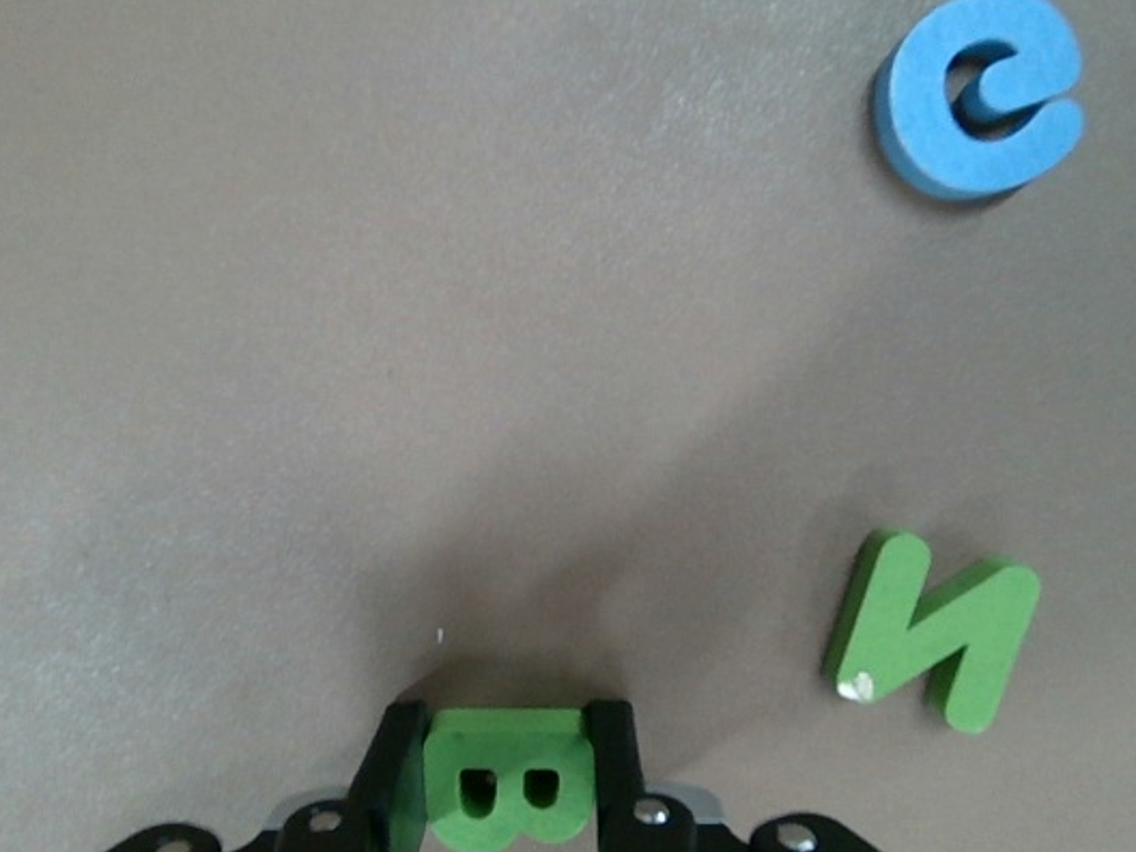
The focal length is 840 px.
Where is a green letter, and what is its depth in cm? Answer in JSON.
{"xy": [960, 631], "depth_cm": 14.6}
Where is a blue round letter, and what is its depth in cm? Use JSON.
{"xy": [1003, 29], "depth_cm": 13.3}
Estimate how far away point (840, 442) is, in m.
0.150
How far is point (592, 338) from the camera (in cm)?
14.8
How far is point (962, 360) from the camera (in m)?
0.148
